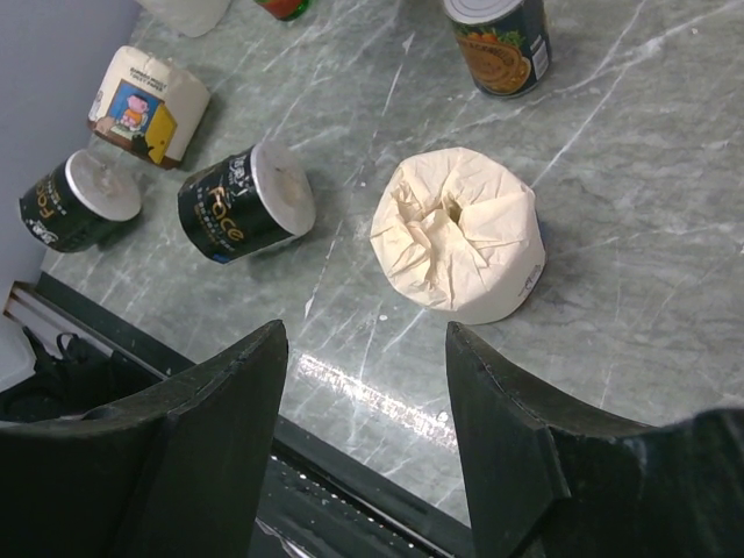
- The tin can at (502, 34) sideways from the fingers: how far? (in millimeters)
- Something like 95 mm right.
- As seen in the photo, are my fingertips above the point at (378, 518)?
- Yes.
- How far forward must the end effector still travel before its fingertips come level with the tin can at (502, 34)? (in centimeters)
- 28.0 cm from the fingertips.
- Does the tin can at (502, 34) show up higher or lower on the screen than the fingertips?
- In the image, the tin can at (502, 34) appears higher than the fingertips.
